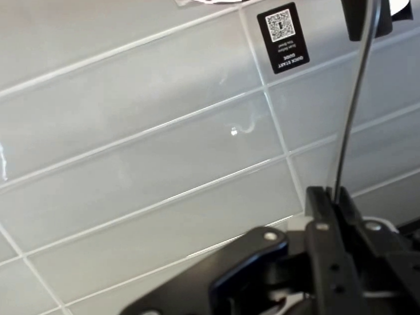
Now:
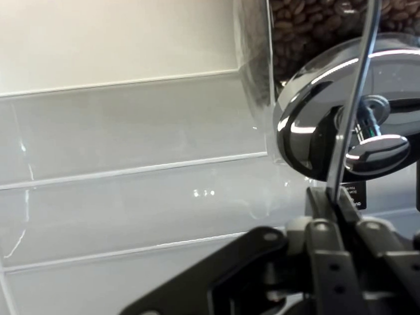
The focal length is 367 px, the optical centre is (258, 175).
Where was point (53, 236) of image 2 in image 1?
[13, 152]
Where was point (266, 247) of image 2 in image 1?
on the gripper
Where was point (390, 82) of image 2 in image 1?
out of view
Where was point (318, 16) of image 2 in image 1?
out of view
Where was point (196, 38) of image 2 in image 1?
out of view
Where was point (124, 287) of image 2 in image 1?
[96, 188]
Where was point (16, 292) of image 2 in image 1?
[0, 213]
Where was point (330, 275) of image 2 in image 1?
on the gripper
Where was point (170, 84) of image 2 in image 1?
out of view
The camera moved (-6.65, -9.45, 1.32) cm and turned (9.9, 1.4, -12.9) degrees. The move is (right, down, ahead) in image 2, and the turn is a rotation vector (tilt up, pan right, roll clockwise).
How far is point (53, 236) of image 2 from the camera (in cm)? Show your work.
Same point in image 1: (13, 152)
Lens distortion: small
With the camera's turn undone = (13, 152) rotated by (-9.9, -1.4, 12.9) degrees = (6, 159)
Parallax in y = 159 - 236 = -77 px
Pixels from centre = 159 - 175 = -16 px
Depth = (focal length × move down - pixels from centre × move ahead) / parallax = (367 × (-9.45) - (-16) × 1.32) / (-77) = (-3468.15 - (-21.12)) / (-77) = -3447.03 / (-77) = 44.8 cm
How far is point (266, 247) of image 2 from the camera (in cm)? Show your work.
Same point in image 1: it moves with the camera, so can't triangulate
Depth ≈ 11.5 cm
